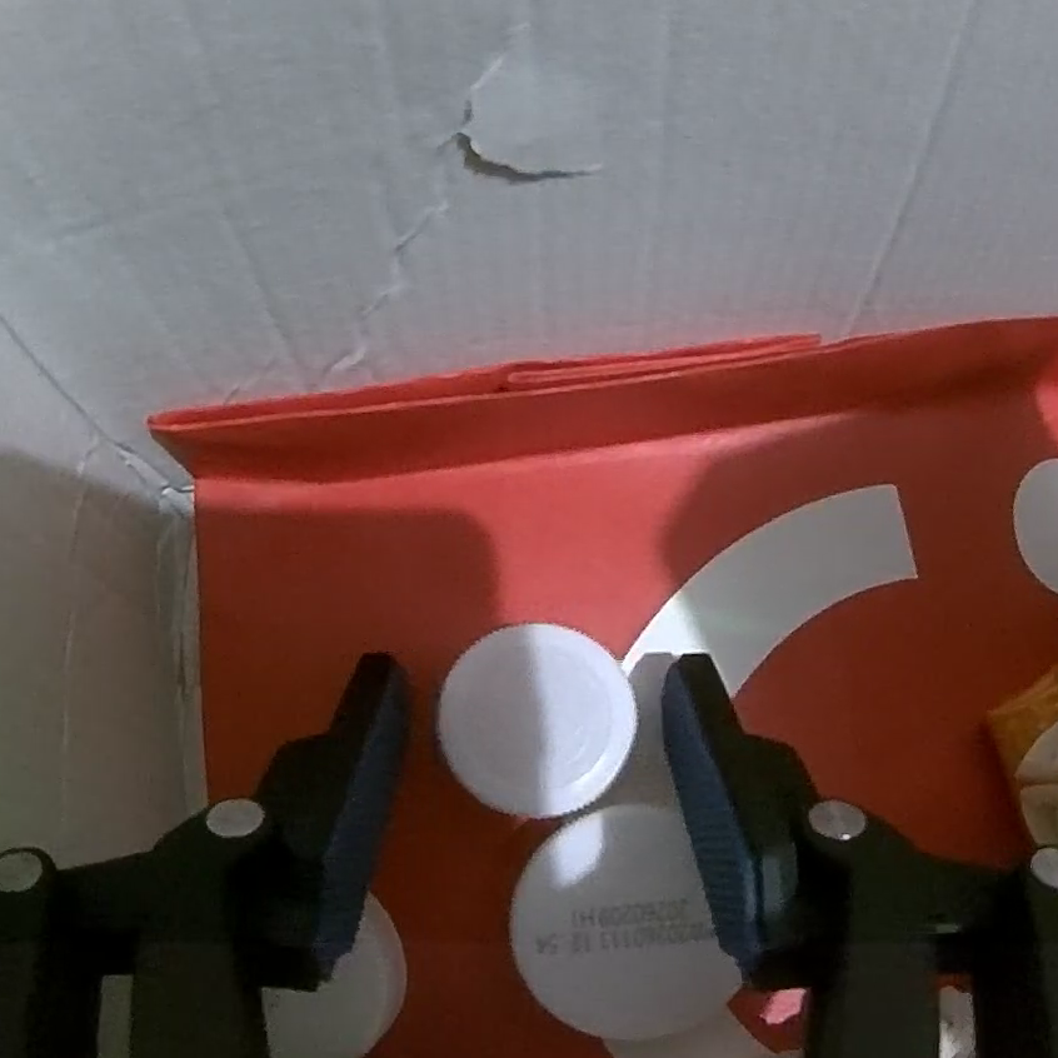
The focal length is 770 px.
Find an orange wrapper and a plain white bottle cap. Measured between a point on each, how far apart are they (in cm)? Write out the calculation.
Orange wrapper: pixel (1046, 714), depth ≈ 11.3 cm
Plain white bottle cap: pixel (538, 738), depth ≈ 10.8 cm
Gap in the image plane ≈ 9.3 cm
Depth gap = 11.3 - 10.8 = 0.5 cm
Total distance = sqrt(gap in the image plane^2 + depth gap^2) = sqrt(9.3^2 + 0.5^2) = 9.3 cm
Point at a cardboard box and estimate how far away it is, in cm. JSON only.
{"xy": [308, 139], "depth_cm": 7.7}
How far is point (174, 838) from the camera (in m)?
0.072
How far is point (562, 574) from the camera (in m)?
0.133
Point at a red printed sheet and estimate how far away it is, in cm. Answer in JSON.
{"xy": [405, 514], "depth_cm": 13.7}
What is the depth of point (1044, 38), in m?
0.069
